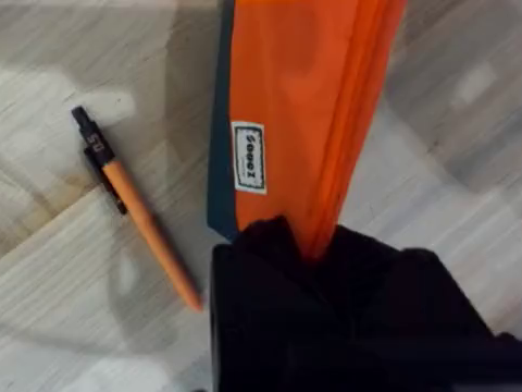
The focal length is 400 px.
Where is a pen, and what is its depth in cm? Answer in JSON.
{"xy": [100, 154], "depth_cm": 21.6}
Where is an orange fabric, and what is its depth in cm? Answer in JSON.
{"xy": [310, 44], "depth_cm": 16.4}
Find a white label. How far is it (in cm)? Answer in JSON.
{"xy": [252, 180], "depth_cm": 21.3}
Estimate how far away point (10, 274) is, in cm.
22.8
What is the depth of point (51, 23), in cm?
20.4
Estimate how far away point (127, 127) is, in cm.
22.6
